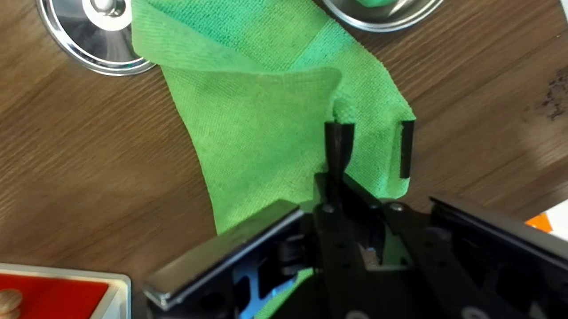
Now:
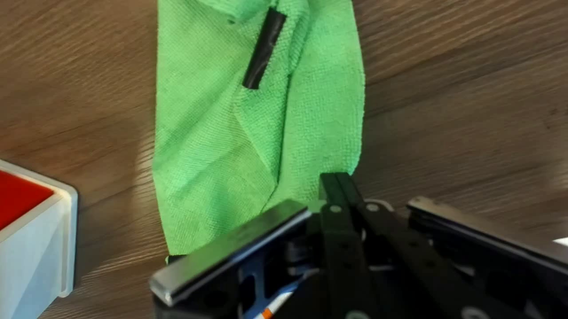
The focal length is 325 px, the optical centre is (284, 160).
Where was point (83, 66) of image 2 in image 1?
[130, 158]
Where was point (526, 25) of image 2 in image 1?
[491, 52]
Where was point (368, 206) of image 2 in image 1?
on the gripper
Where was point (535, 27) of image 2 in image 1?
[497, 52]
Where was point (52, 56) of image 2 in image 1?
[98, 156]
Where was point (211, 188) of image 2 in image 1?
hidden
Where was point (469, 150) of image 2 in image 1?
[472, 152]
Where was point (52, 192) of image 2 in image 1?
[107, 285]
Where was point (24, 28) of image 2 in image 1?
[69, 137]
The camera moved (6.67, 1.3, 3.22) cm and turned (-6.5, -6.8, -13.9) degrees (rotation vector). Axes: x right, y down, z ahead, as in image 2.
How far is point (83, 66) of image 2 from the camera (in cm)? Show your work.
In image 1: (130, 158)
Lens distortion: small
With the camera's turn undone = (130, 158) rotated by (6.5, 6.8, 13.9) degrees = (182, 91)
Disparity in x = 182 - 83 = 99 px
Pixels from centre = 182 - 284 = -102 px
Depth = (focal length · move right - pixels from centre · move ahead) / disparity = (325 · 6.67 - (-102) · 3.22) / 99 = (2167.75 - (-328.44)) / 99 = 2496.19 / 99 = 25.2 cm
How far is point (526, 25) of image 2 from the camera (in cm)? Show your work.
In image 1: (491, 52)
Lens distortion: small
With the camera's turn undone = (491, 52) rotated by (6.5, 6.8, 13.9) degrees = (588, 63)
Disparity in x = 588 - 526 = 62 px
Pixels from centre = 588 - 284 = 304 px
Depth = (focal length · move right - pixels from centre · move ahead) / disparity = (325 · 6.67 - 304 · 3.22) / 62 = (2167.75 - 978.88) / 62 = 1188.87 / 62 = 19.2 cm
